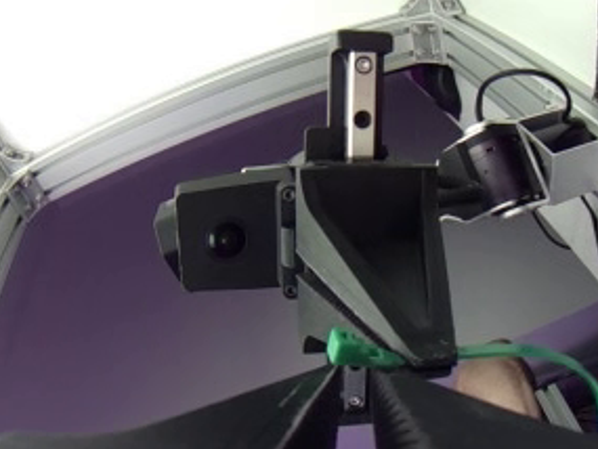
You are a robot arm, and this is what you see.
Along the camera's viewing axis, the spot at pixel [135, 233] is 247.0 centimeters out.
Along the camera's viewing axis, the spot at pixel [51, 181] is 71.4 centimeters out.
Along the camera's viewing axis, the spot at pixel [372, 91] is 16.4 centimeters out.
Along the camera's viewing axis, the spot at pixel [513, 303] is 146.9 centimeters out.
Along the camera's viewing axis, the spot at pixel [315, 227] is 14.5 centimeters out.
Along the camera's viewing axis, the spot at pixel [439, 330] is 10.7 centimeters out.
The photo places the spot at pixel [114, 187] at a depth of 293.1 centimeters.
